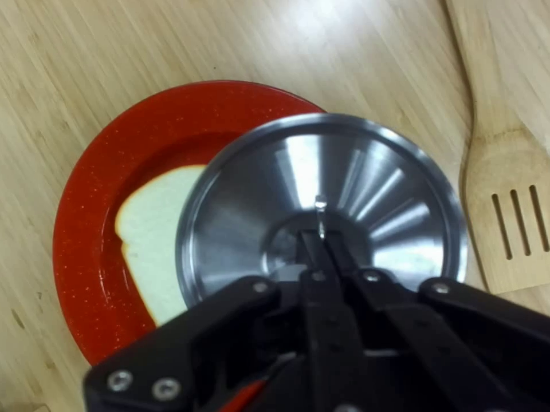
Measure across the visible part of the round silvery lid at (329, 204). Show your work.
Actual size ≈ 11.2 cm
Edges: (180, 216), (456, 194)
Apparent size = √((456 − 180)² + (216 − 194)²) = 277 px
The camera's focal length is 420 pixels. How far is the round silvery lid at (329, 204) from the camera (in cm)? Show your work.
Distance from the camera = focal length × actual size ÷ apparent size = 420 × 11.2 ÷ 277 = 17.0 cm
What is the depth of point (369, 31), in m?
0.297
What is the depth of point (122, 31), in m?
0.327
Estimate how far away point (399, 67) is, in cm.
29.5
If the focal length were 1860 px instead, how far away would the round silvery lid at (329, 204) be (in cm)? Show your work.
Distance from the camera = focal length × actual size ÷ apparent size = 1860 × 11.2 ÷ 277 = 75.2 cm
